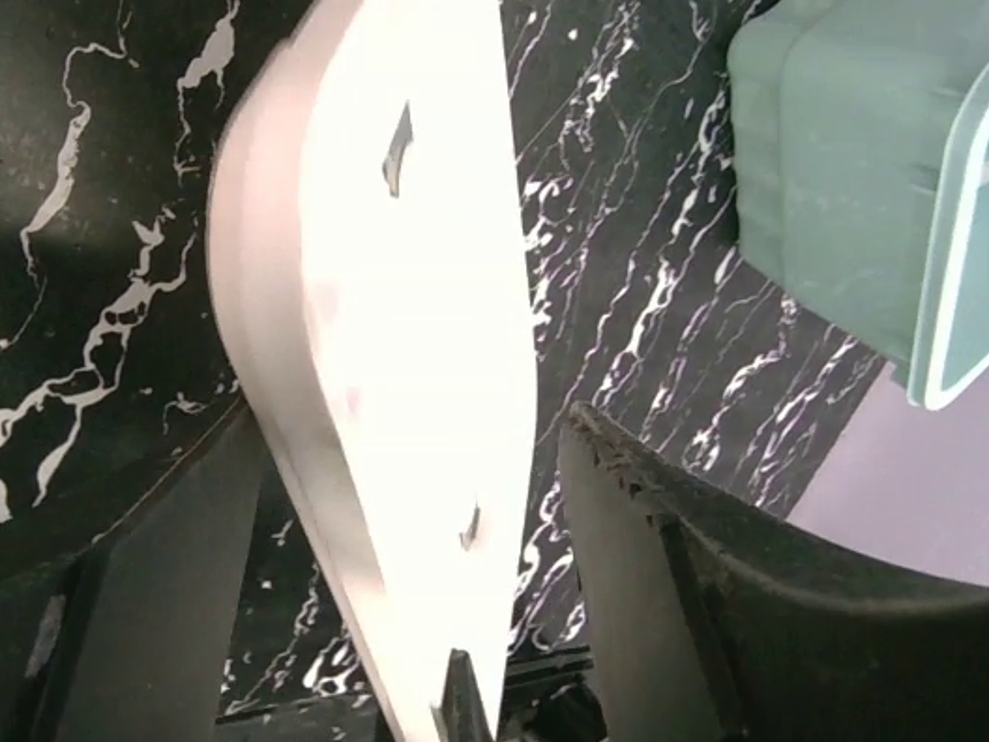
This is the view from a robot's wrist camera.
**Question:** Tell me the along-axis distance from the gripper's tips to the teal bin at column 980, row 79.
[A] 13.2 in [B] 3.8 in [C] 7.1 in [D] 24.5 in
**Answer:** [C] 7.1 in

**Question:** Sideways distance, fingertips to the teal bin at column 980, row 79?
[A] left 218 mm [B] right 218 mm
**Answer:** [B] right 218 mm

